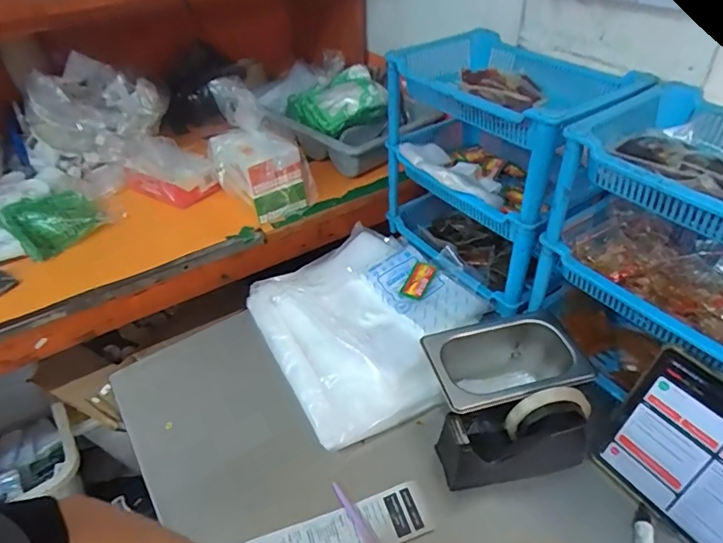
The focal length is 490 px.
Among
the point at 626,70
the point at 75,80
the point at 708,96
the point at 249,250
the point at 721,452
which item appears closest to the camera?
the point at 721,452

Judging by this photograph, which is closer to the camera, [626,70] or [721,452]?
[721,452]

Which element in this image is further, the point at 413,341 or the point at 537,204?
the point at 413,341

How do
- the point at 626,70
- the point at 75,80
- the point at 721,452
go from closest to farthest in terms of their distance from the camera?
the point at 721,452
the point at 626,70
the point at 75,80

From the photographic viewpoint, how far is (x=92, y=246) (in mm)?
976

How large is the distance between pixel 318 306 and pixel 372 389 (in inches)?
5.91

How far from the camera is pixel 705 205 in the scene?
1.446ft

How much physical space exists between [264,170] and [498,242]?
43.8cm

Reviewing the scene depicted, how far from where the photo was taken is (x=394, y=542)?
1.671 feet

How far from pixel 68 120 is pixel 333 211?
624mm

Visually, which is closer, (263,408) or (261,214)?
(263,408)

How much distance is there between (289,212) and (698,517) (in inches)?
30.27

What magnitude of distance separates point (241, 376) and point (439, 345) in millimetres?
267

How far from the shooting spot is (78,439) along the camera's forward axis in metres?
1.160

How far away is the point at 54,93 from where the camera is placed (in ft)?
3.504

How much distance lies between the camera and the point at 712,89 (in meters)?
0.558

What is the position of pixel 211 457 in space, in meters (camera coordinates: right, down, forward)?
(-0.200, 0.247, 0.654)

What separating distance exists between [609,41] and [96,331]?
3.025 ft

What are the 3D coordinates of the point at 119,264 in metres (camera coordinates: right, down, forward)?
(-0.488, -0.013, 0.989)

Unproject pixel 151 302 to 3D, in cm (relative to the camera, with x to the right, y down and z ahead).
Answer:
(-39.1, 5.7, 91.4)

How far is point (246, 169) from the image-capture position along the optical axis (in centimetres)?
90.7

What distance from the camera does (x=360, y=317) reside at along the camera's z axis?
721 millimetres

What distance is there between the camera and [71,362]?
3.517 feet
